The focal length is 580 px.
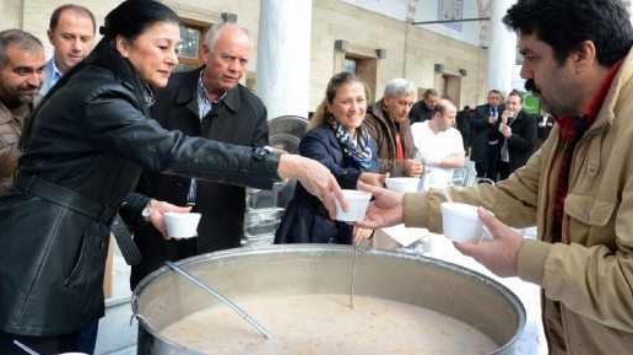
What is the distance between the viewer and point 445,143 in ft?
16.3

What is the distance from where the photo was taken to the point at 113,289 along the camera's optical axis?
11.0 feet

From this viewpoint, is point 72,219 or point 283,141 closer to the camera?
point 72,219

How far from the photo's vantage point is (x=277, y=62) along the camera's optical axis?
4930 mm

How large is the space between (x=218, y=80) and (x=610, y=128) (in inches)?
71.4

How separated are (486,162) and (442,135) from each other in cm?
280

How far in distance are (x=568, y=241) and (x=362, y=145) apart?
1.85 meters

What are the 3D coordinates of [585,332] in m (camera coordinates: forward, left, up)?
(1.31, -0.63, -0.36)

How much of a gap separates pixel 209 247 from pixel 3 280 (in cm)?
112

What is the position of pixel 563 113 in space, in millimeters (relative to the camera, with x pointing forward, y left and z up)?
(1389, -606, 157)

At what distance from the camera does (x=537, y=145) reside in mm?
7839

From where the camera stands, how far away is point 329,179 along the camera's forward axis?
5.05 feet

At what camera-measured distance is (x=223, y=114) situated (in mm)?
2697

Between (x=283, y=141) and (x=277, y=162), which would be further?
(x=283, y=141)

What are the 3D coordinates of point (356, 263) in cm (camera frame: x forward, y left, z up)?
(173, -12, -26)

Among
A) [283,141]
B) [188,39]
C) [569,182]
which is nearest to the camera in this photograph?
[569,182]

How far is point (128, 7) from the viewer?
1.72 metres

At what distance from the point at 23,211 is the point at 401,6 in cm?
1337

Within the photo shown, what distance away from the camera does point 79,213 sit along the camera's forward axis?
1.58 meters

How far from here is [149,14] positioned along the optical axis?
5.64 feet

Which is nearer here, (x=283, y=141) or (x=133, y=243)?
(x=133, y=243)

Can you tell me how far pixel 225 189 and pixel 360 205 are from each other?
1153 mm

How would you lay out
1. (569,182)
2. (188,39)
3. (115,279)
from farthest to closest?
(188,39), (115,279), (569,182)
